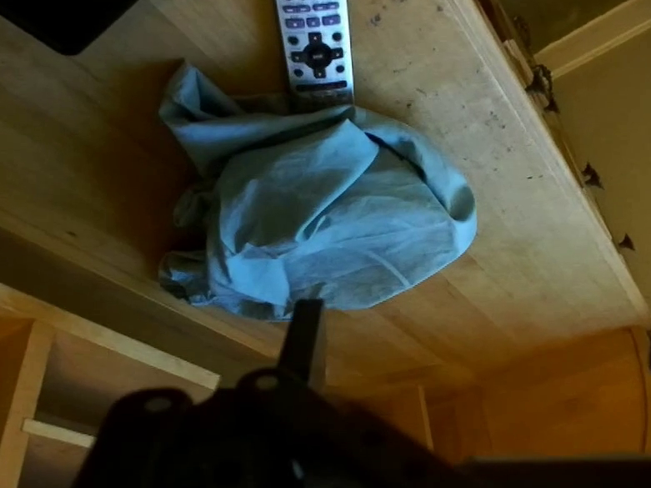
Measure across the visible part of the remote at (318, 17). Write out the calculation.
Real span ≈ 5.0 cm
Opposite edges: (278, 21), (347, 15)
Span in the image = sqrt((347 - 278)^2 + (21 - 15)^2) = 69 px
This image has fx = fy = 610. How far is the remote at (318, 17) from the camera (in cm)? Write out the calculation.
Distance from the camera = focal length * real span / span in the image = 610 * 5.0 / 69 = 44.2 cm
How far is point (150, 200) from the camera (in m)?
0.599
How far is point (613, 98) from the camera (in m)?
1.291
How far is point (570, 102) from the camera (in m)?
1.348
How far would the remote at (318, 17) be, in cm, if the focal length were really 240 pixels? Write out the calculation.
Distance from the camera = focal length * real span / span in the image = 240 * 5.0 / 69 = 17.4 cm
